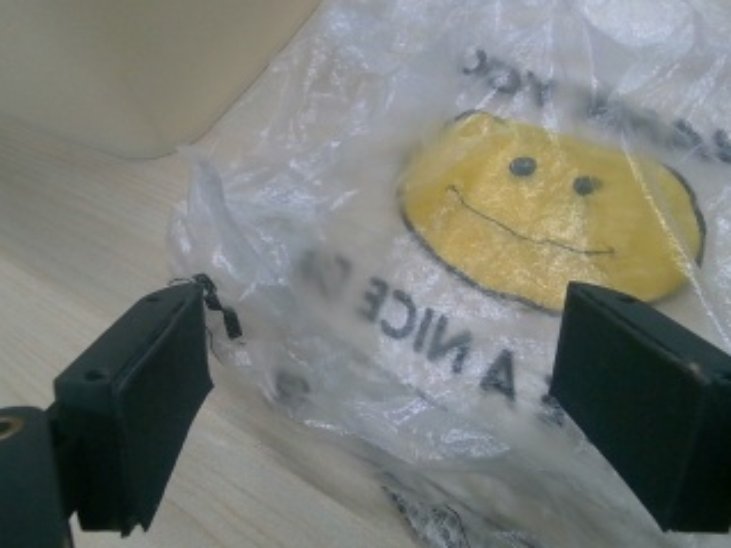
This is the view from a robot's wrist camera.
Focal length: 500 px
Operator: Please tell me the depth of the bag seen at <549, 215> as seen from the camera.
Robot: 15.3 cm
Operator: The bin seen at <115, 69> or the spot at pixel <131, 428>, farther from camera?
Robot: the bin seen at <115, 69>
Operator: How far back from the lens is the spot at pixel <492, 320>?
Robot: 14.1 cm
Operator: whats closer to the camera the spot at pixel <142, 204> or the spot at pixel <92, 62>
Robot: the spot at pixel <92, 62>
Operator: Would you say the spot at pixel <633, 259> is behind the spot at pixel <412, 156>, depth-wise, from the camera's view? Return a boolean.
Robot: false
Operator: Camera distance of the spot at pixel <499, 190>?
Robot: 16.1 cm
